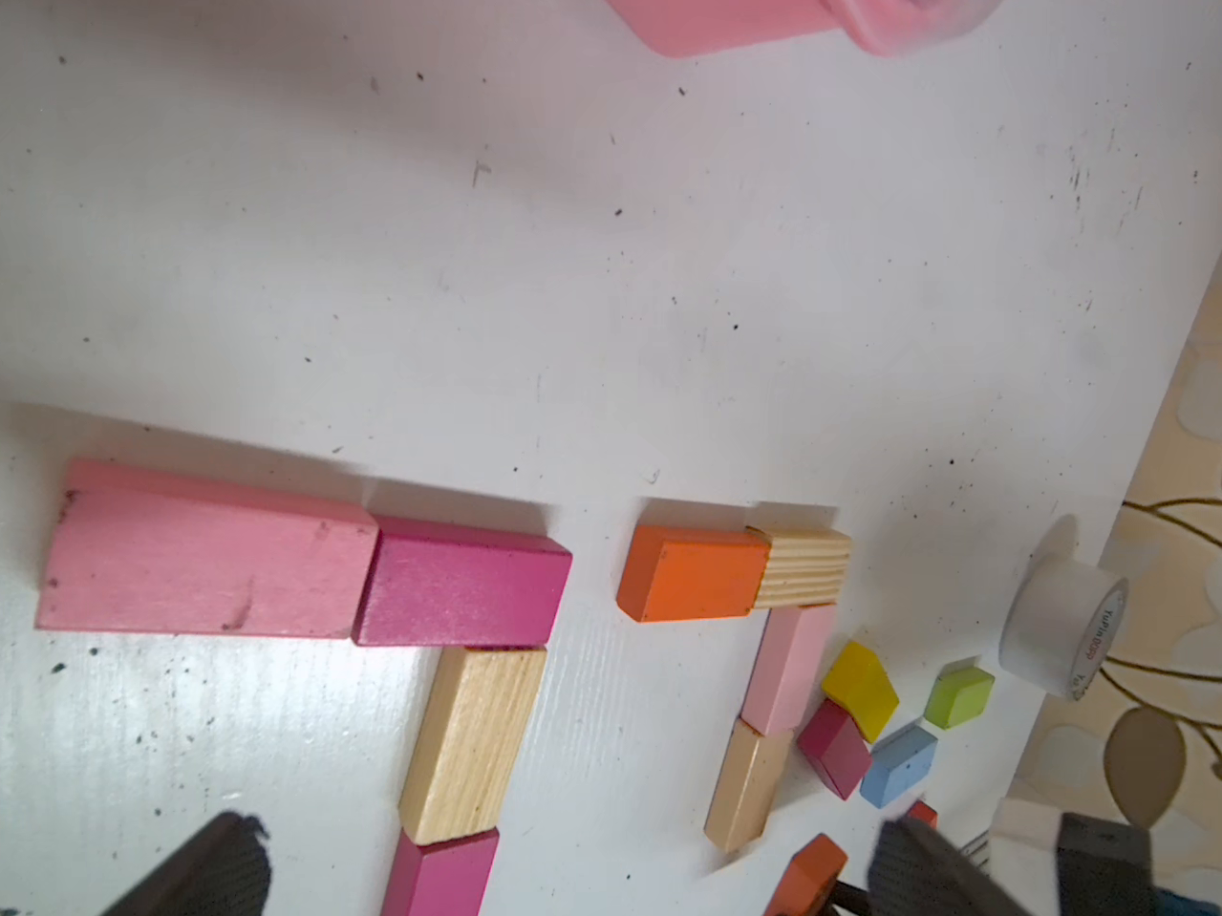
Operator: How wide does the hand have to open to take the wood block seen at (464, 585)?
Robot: The wood block seen at (464, 585) measures 0.031 metres across.
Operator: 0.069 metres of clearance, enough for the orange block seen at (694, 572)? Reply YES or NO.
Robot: YES
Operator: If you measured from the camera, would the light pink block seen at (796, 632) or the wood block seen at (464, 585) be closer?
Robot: Comparing how far the light pink block seen at (796, 632) and the wood block seen at (464, 585) are from the camera, the nearer is the wood block.
